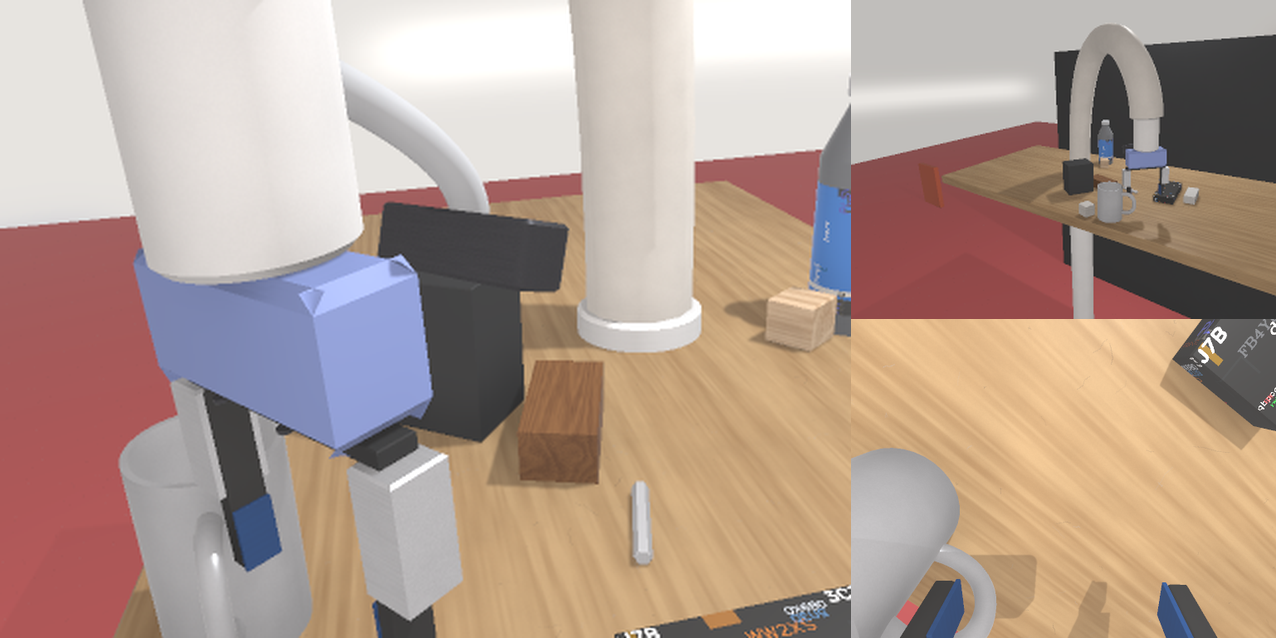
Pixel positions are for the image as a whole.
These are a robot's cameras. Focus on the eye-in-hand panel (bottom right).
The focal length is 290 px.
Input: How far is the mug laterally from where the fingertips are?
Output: 58 millimeters to the left
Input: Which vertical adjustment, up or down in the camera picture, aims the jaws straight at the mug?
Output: up
